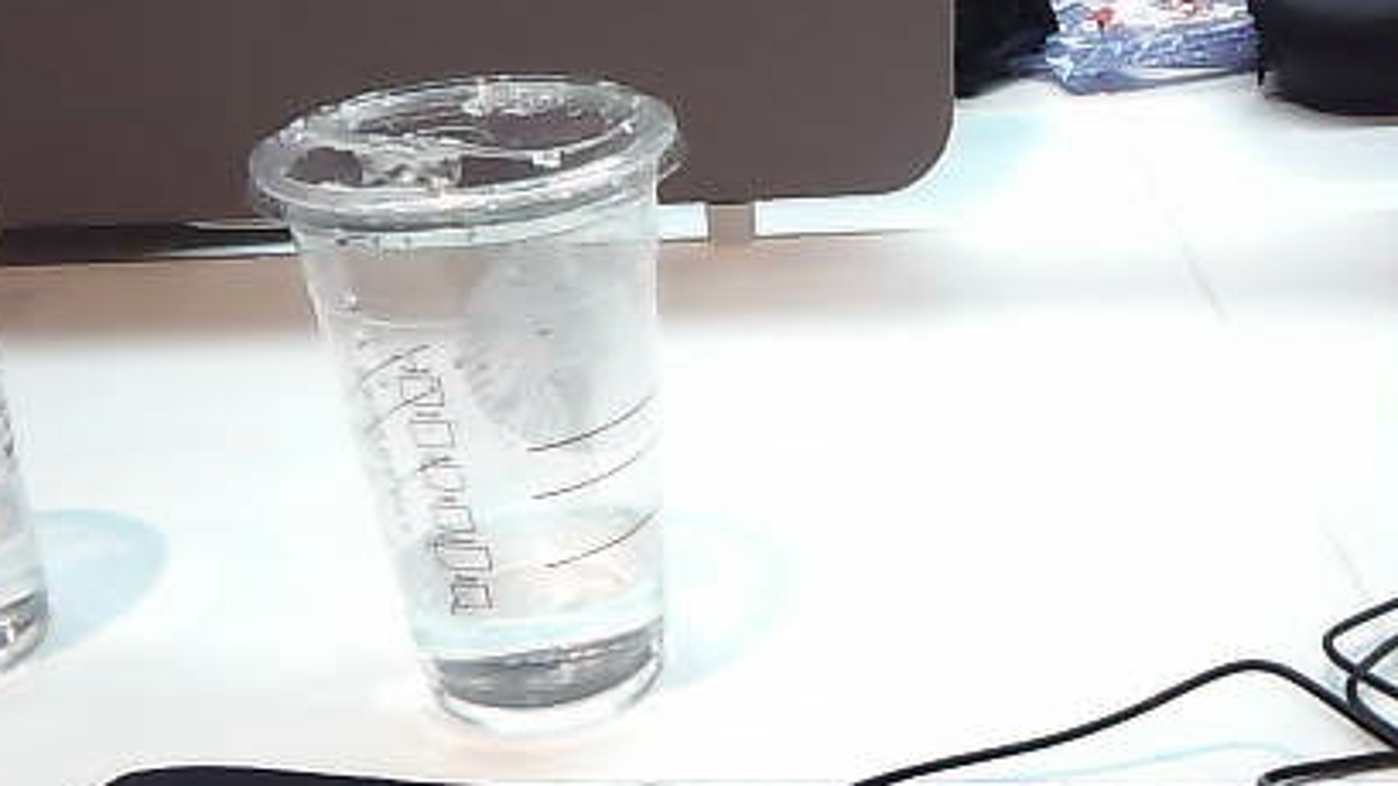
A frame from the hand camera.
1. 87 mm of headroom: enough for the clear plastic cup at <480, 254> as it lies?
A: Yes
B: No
B
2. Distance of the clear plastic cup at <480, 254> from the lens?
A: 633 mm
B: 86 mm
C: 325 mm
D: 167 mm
C
